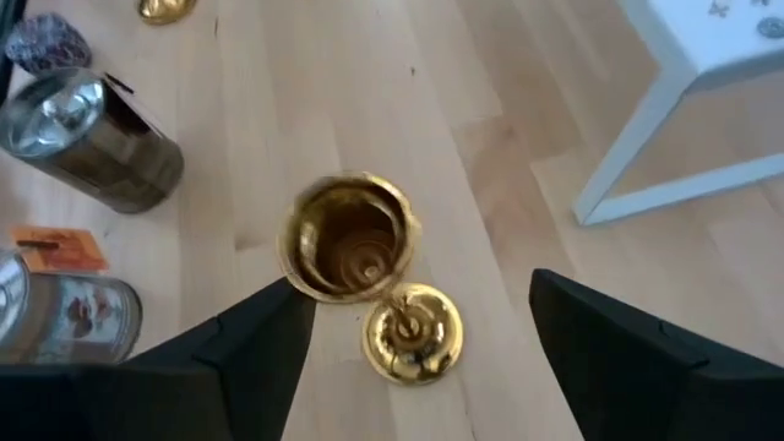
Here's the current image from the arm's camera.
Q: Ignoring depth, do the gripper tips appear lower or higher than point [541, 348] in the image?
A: higher
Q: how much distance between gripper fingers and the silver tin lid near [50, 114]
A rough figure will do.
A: 12in
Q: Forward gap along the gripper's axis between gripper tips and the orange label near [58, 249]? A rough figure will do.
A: 5in
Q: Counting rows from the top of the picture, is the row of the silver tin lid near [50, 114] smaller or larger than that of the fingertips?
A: smaller
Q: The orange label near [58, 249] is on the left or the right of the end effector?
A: left
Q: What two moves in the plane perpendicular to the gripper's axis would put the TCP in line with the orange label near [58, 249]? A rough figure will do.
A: left 8in and down 2in
